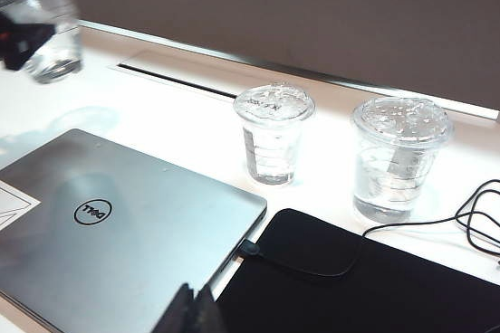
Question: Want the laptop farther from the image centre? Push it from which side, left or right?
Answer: right

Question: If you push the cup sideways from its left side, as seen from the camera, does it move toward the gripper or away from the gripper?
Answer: away from the gripper

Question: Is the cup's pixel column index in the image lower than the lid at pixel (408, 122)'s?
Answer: yes

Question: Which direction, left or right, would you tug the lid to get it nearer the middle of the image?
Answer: left

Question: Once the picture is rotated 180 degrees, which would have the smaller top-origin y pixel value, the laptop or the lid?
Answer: the laptop

